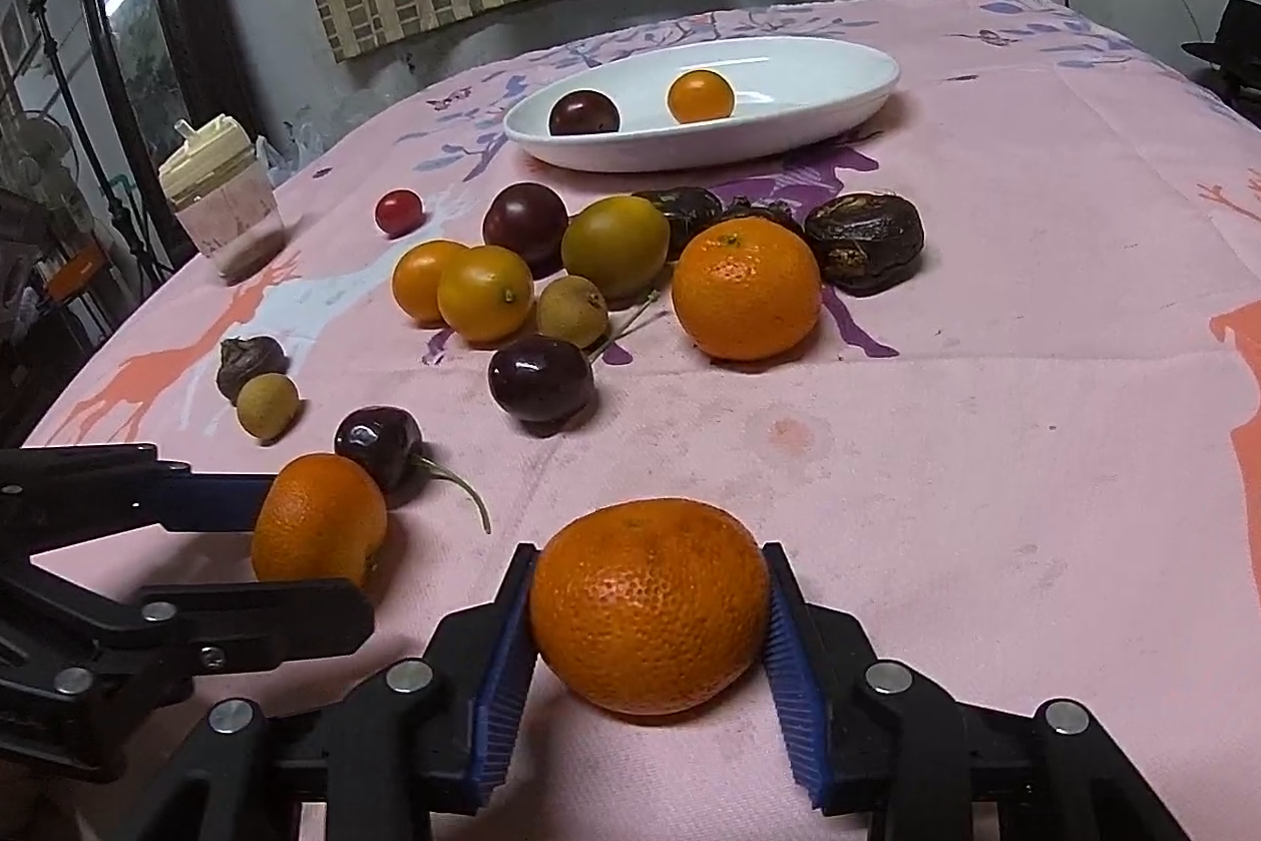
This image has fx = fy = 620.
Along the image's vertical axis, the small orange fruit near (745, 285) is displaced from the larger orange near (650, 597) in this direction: up.
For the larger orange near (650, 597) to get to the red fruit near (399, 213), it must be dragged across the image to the left.
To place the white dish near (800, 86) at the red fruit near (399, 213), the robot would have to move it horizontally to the left in the image.
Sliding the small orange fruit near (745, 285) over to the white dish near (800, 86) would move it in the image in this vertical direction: up.
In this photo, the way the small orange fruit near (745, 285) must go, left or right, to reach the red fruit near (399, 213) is left.
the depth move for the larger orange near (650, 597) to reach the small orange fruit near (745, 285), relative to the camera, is farther
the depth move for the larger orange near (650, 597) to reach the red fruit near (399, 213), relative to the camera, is farther
